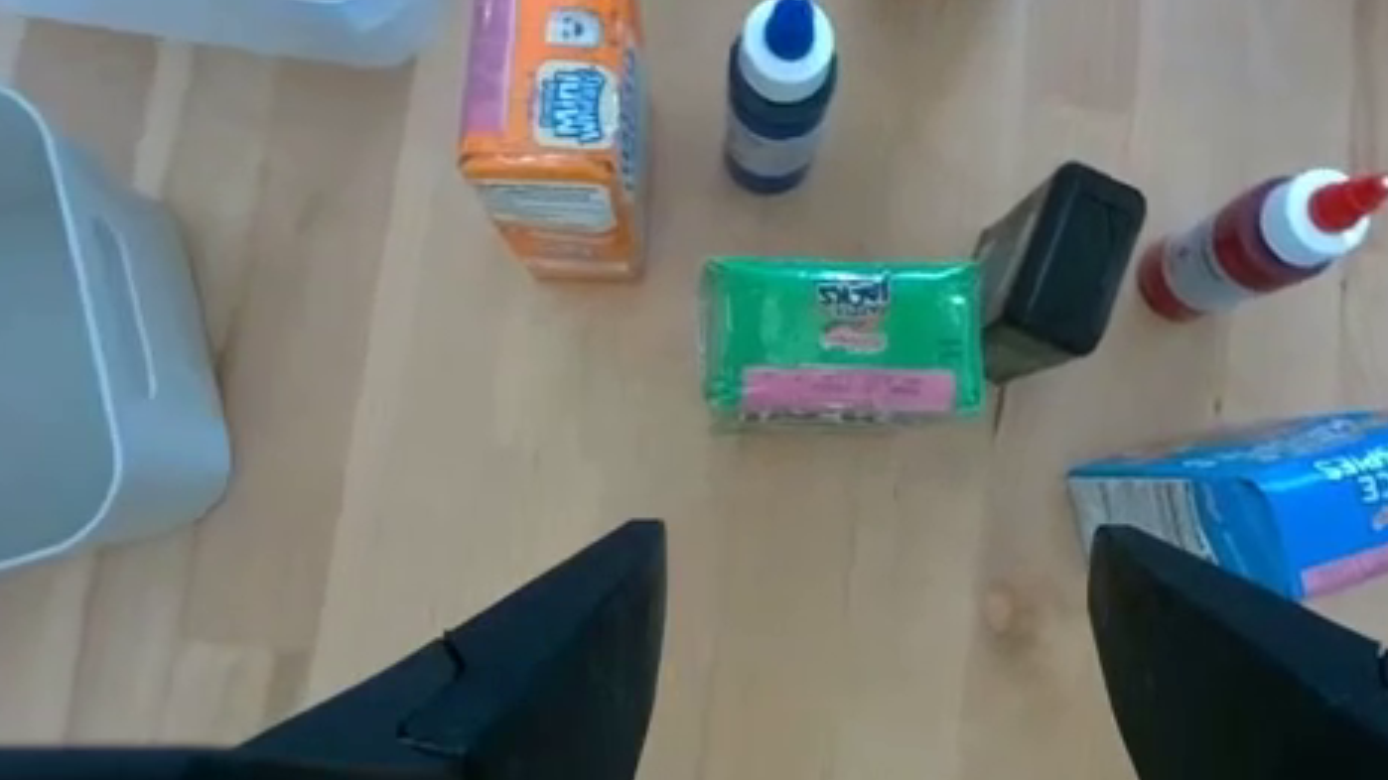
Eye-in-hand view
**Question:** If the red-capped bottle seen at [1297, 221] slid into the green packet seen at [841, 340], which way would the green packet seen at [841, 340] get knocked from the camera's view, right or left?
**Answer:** left

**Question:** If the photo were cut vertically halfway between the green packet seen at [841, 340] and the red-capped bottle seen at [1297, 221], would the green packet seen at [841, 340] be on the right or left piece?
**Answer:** left

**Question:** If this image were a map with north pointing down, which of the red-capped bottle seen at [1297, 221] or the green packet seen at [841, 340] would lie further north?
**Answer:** the green packet

